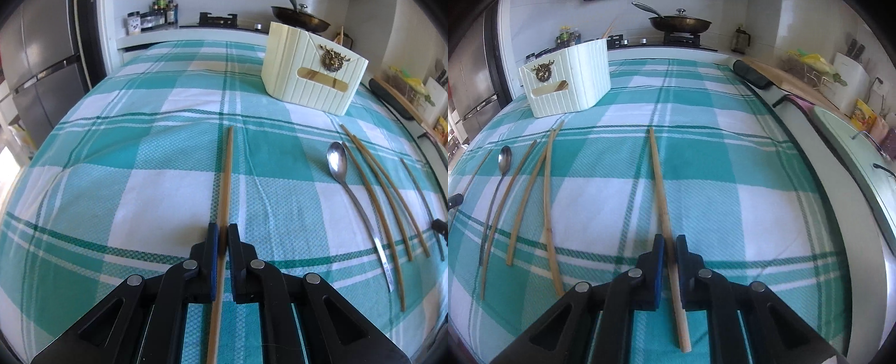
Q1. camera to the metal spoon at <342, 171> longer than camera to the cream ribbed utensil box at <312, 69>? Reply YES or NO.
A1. NO

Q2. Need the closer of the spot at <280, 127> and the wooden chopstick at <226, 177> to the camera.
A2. wooden chopstick at <226, 177>

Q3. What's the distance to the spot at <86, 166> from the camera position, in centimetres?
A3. 14.9

